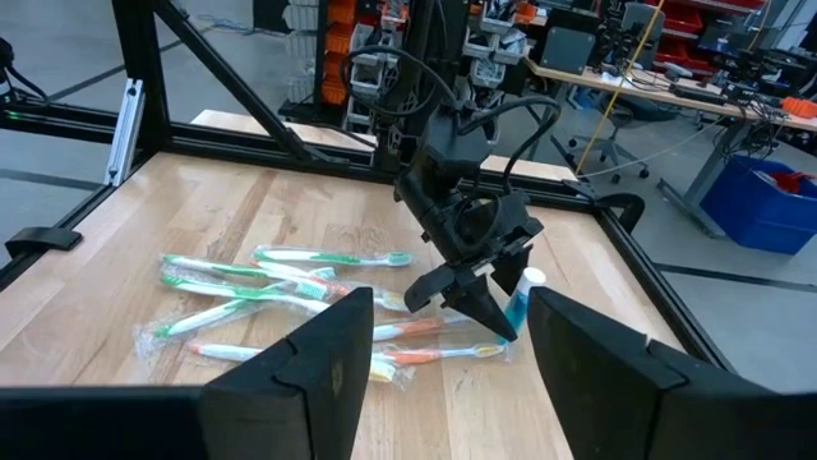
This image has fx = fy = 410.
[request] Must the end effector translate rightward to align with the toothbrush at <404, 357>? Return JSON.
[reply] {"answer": false}
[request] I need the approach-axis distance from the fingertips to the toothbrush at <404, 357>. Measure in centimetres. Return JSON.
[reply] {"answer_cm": 23.7}
